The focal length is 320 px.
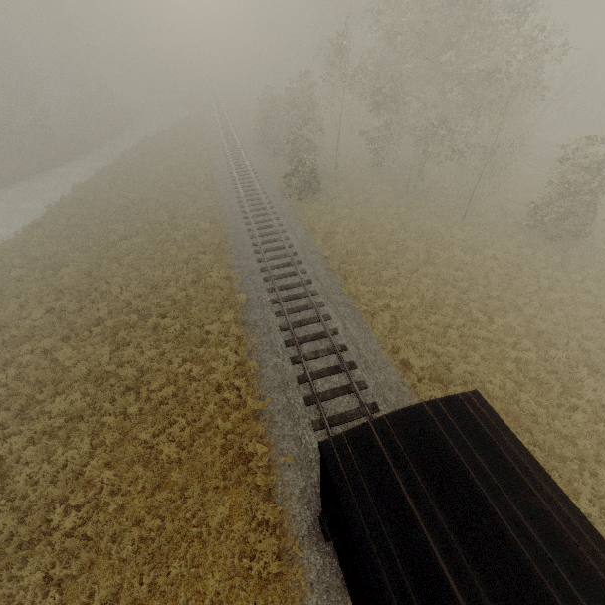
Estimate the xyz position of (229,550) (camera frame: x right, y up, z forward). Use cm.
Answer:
(-212, -718, 918)

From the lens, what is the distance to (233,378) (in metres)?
13.5

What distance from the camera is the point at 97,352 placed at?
1465cm

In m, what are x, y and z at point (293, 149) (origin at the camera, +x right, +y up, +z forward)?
(-0.85, 13.51, 28.16)

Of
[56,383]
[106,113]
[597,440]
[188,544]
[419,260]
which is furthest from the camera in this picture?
[106,113]

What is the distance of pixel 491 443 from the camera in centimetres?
567

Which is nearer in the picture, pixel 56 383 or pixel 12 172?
pixel 56 383

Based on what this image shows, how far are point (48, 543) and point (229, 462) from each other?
5.59 meters

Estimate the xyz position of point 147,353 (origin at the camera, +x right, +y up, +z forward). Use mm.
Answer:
(-6971, -2307, 14247)

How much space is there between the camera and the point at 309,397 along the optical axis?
12.0 meters

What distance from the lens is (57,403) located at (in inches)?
488

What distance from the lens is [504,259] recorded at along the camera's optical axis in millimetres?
18133

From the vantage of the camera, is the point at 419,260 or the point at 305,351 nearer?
the point at 305,351

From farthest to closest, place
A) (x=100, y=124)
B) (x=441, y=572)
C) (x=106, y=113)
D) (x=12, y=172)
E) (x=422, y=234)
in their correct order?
(x=106, y=113), (x=100, y=124), (x=12, y=172), (x=422, y=234), (x=441, y=572)

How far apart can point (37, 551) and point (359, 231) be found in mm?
21720

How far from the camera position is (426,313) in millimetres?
16144

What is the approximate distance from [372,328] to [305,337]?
3.29 metres

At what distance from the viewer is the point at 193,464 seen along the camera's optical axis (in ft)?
36.2

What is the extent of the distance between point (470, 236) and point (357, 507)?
65.9 ft

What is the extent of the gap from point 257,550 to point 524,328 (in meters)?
14.3

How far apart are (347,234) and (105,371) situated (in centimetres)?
1611

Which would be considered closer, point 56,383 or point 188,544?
point 188,544
